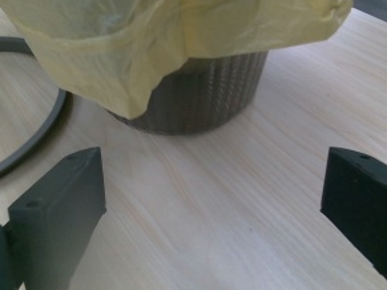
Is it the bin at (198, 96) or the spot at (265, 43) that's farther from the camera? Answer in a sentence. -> In terms of distance to the camera, between the bin at (198, 96) and the spot at (265, 43) the larger belongs to the bin at (198, 96).
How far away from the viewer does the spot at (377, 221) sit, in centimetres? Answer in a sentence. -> The estimated depth of the spot at (377, 221) from the camera is 7.2 cm.
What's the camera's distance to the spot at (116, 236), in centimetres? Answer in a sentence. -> The camera is separated from the spot at (116, 236) by 20.6 cm.
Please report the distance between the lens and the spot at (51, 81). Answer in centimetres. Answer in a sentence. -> The range from the camera to the spot at (51, 81) is 30.1 cm.
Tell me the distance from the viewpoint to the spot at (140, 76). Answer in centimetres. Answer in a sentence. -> The camera depth at the spot at (140, 76) is 13.9 cm.
